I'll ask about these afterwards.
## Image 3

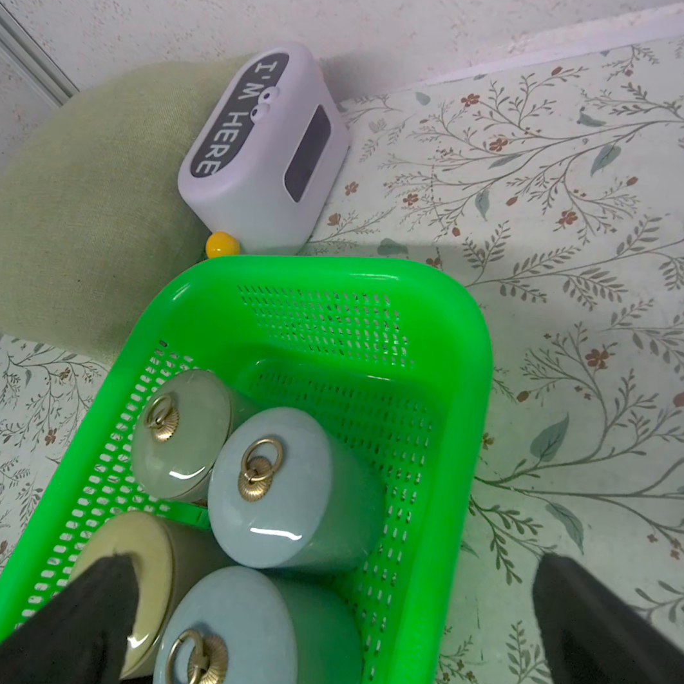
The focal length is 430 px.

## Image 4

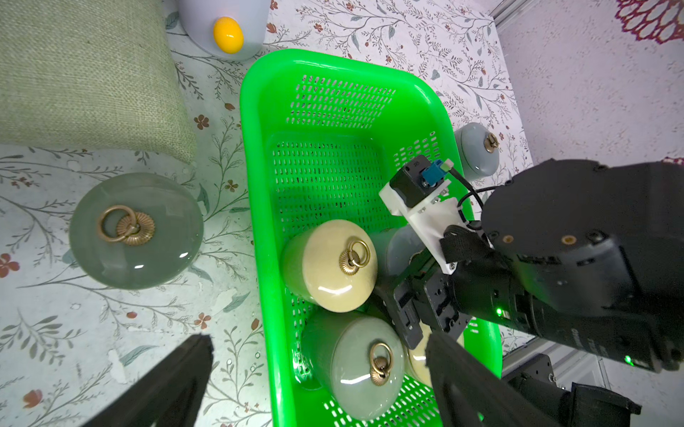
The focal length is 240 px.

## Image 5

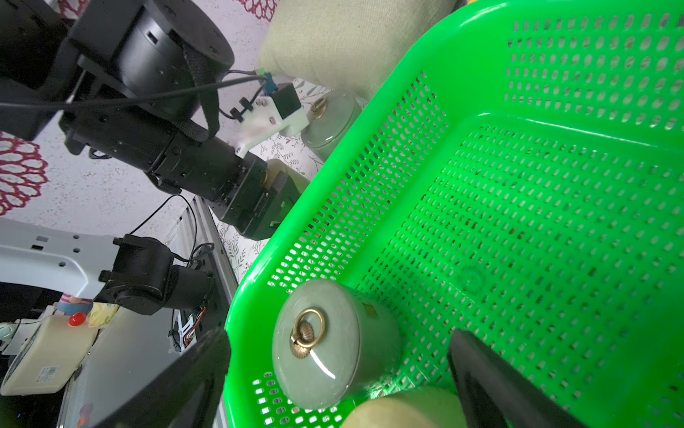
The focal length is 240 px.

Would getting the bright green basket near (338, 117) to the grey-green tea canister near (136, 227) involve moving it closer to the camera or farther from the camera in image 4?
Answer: closer
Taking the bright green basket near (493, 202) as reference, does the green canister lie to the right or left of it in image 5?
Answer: left
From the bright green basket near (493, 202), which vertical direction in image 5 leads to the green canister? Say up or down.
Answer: down
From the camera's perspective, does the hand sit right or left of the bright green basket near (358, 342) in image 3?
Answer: left
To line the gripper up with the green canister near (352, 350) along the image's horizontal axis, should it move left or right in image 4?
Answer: right
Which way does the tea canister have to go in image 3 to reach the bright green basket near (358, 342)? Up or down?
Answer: up
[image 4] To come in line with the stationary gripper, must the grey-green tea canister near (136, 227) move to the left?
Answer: no
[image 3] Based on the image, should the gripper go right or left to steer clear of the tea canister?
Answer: right
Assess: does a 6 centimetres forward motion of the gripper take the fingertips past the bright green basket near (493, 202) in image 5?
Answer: no
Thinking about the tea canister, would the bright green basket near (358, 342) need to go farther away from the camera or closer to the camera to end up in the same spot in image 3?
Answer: closer
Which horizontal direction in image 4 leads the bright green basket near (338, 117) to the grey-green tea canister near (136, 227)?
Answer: left
